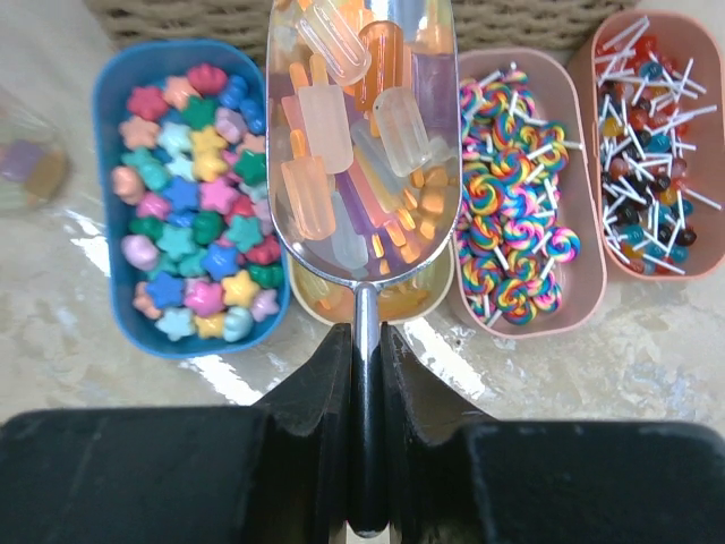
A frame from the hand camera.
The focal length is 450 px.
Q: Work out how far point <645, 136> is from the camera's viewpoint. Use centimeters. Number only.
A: 31.7
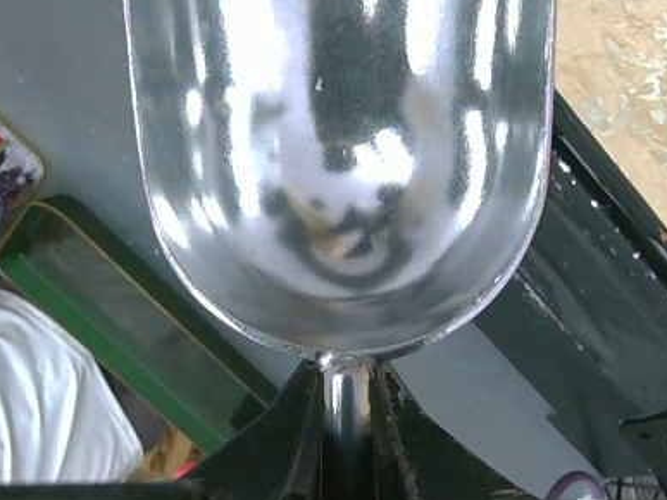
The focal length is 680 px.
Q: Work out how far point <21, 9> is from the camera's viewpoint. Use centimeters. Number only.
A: 41.1
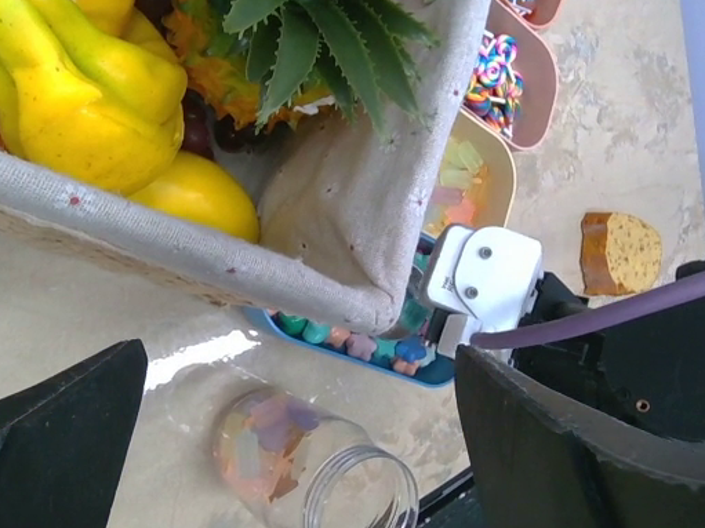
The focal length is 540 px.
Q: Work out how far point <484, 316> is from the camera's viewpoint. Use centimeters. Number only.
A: 24.2
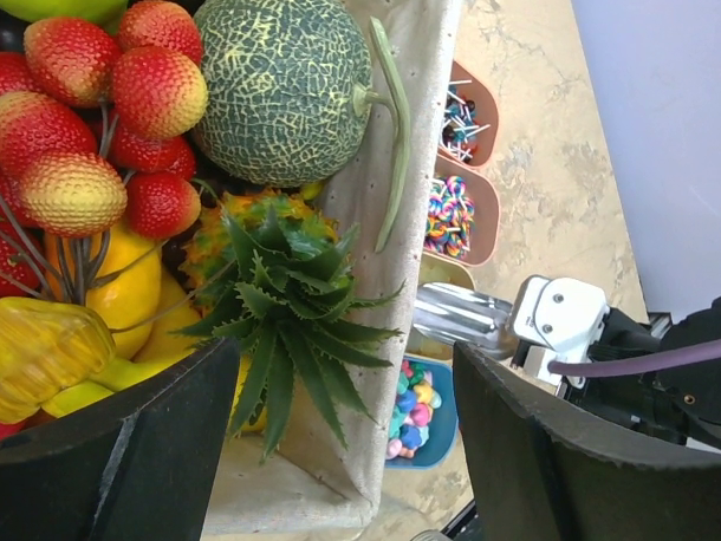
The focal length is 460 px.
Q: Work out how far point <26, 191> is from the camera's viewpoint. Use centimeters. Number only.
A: 17.4
